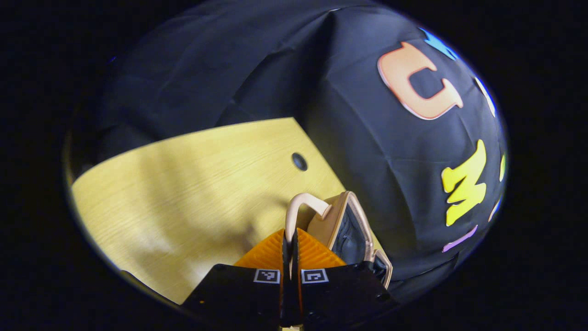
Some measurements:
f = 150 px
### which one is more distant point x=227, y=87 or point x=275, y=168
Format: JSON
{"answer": "point x=227, y=87"}

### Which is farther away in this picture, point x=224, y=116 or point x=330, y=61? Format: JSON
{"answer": "point x=224, y=116"}

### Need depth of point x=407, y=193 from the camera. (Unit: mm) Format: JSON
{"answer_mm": 355}

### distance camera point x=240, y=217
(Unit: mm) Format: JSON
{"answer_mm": 160}

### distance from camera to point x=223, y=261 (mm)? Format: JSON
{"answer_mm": 112}

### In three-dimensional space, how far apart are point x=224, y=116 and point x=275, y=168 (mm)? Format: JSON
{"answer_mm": 399}

